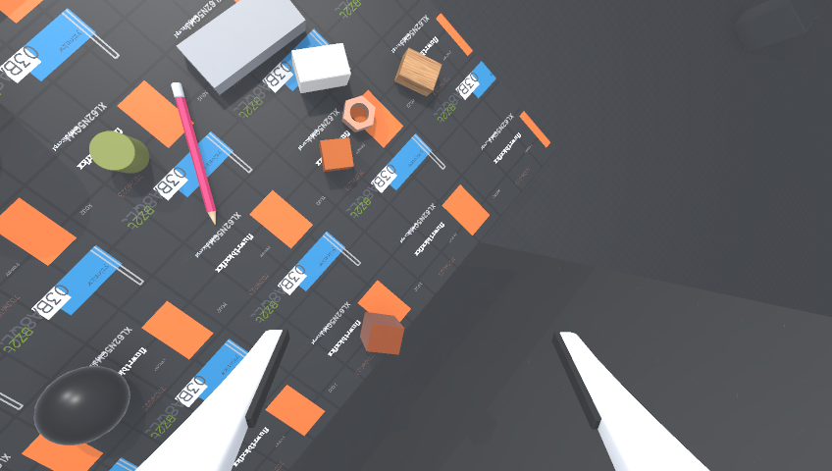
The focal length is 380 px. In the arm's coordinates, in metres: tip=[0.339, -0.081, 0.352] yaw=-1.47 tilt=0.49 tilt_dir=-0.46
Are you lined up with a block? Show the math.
Block: at (382, 333)
Going straight down, the gripper lands at: (341, 247)
Error right in the image ≈ 0.037 m
Error up in the image ≈ -0.087 m
Image right, in the arm's axes = (cos(yaw), sin(yaw)) = (cos(-1.47), sin(-1.47)) = (0.101, -0.995)
Image up, in the arm's axes = (-sin(yaw), cos(yaw)) = (0.995, 0.101)
Move = error right · image right + error up · image up = 0.037 · (0.101, -0.995) + (-0.087) · (0.995, 0.101) = (-0.083, -0.046) m
Target = tip + move = (0.339, -0.081) + (-0.083, -0.046) = (0.256, -0.127) m
Length of the move = √((-0.083)² + (-0.046)²) = 0.095 m
Lined up (within 0.02 m)? 0.095 ≥ 0.02, so no
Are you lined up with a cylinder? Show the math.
Cylinder: at (119, 152)
Going straight down, the gripper lands at: (341, 247)
Error right in the image ≈ -0.196 m
Error up in the image ≈ 0.092 m
Image right, in the arm's axes = (cos(yaw), sin(yaw)) = (cos(-1.47), sin(-1.47)) = (0.101, -0.995)
Image up, in the arm's axes = (-sin(yaw), cos(yaw)) = (0.995, 0.101)
Move = error right · image right + error up · image up = -0.196 · (0.101, -0.995) + 0.092 · (0.995, 0.101) = (0.072, 0.204) m
Target = tip + move = (0.339, -0.081) + (0.072, 0.204) = (0.411, 0.123) m
Length of the move = √(0.072² + 0.204²) = 0.216 m
Lined up (within 0.02 m)? 0.216 ≥ 0.02, so no
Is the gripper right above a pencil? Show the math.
Pencil: at (194, 149)
Going straight down, the gripper lands at: (341, 247)
Error right in the image ≈ -0.143 m
Error up in the image ≈ 0.101 m
Image right, in the arm's axes = (cos(yaw), sin(yaw)) = (cos(-1.47), sin(-1.47)) = (0.101, -0.995)
Image up, in the arm's axes = (-sin(yaw), cos(yaw)) = (0.995, 0.101)
Move = error right · image right + error up · image up = -0.143 · (0.101, -0.995) + 0.101 · (0.995, 0.101) = (0.086, 0.152) m
Target = tip + move = (0.339, -0.081) + (0.086, 0.152) = (0.425, 0.071) m
Length of the move = √(0.086² + 0.152²) = 0.175 m
Lined up (within 0.02 m)? 0.175 ≥ 0.02, so no
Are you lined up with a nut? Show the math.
Nut: at (365, 107)
Going straight down, the gripper lands at: (341, 247)
Error right in the image ≈ 0.026 m
Error up in the image ≈ 0.154 m
Image right, in the arm's axes = (cos(yaw), sin(yaw)) = (cos(-1.47), sin(-1.47)) = (0.101, -0.995)
Image up, in the arm's axes = (-sin(yaw), cos(yaw)) = (0.995, 0.101)
Move = error right · image right + error up · image up = 0.026 · (0.101, -0.995) + 0.154 · (0.995, 0.101) = (0.156, -0.010) m
Target = tip + move = (0.339, -0.081) + (0.156, -0.010) = (0.495, -0.091) m
Length of the move = √(0.156² + (-0.010)²) = 0.156 m
Lined up (within 0.02 m)? 0.156 ≥ 0.02, so no
